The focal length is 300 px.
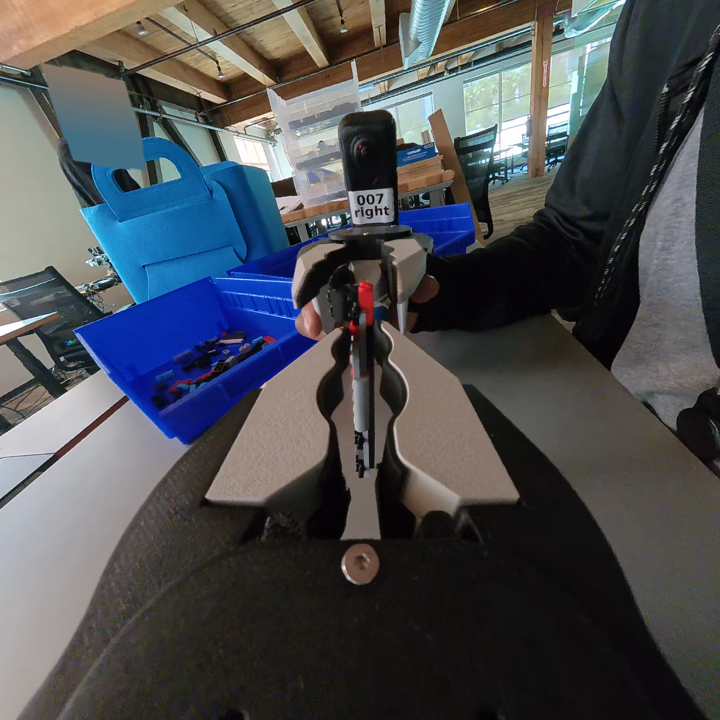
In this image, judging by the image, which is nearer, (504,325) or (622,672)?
(622,672)

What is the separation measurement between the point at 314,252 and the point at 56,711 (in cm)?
21.0

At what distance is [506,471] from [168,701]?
0.223ft

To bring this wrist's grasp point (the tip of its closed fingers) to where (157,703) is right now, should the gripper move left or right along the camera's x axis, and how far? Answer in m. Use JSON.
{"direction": "left", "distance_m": 0.025}

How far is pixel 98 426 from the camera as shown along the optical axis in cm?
39.0

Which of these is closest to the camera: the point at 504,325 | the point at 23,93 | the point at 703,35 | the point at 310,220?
the point at 703,35

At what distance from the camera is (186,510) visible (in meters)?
0.062

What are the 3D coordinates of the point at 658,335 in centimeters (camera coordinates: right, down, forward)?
(21.9, -1.8, 22.2)

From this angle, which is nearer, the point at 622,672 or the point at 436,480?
the point at 622,672

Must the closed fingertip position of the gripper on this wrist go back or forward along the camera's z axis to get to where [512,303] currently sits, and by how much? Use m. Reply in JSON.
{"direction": "forward", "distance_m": 0.201}

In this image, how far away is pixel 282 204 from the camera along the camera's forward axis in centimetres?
174.0

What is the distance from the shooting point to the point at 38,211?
3.400 meters

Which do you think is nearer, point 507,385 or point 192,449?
point 192,449

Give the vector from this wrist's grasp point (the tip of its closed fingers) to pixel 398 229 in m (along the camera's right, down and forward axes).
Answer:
(0.031, -0.091, 0.096)

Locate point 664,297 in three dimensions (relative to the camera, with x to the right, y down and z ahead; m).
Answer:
(0.217, -0.045, 0.215)

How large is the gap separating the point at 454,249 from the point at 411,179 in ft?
3.768

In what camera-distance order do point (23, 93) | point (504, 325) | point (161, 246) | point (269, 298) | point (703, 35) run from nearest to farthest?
point (703, 35) → point (504, 325) → point (269, 298) → point (161, 246) → point (23, 93)

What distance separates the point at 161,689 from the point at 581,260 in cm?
43.3

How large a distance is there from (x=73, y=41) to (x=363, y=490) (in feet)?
16.622

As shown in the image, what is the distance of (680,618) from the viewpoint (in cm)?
13.1

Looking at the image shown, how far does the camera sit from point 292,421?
0.272ft

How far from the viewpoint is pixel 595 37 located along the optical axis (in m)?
4.722

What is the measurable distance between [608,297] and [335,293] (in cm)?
29.8

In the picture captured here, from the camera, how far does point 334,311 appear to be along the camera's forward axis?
14.2 cm

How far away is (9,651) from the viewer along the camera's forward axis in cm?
18.0

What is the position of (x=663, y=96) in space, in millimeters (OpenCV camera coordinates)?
(222, -193, 221)

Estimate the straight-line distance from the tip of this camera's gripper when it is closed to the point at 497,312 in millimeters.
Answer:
263
